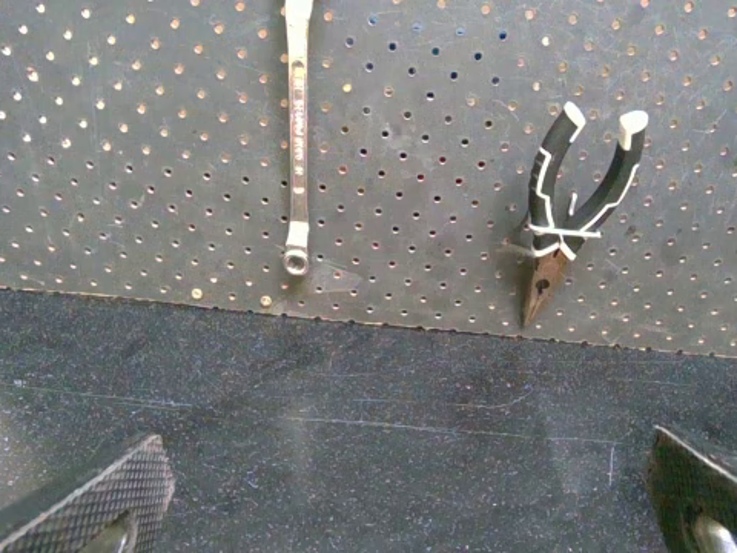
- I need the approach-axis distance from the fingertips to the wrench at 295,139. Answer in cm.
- About 23.8 centimeters, forward only.
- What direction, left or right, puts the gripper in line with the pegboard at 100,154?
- Hmm, left.
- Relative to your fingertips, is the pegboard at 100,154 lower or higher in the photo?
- In the photo, the pegboard at 100,154 appears higher than the fingertips.
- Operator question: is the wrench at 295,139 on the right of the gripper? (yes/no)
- No
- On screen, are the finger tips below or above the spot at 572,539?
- In the photo, the finger tips are above the spot at 572,539.
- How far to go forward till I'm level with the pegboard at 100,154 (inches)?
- Something like 9.6 inches.
